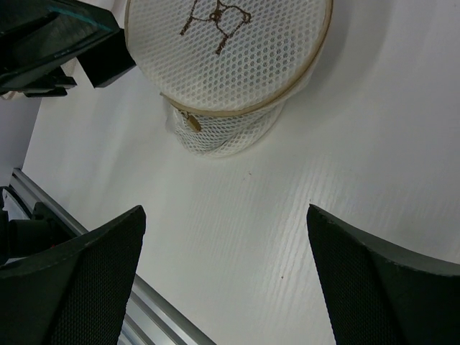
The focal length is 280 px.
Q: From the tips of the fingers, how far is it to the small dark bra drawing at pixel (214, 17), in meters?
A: 0.153 meters
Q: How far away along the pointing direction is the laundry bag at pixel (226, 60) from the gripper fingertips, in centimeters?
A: 11.7 centimeters
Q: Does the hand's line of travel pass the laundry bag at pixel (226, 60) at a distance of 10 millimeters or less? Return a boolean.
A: False
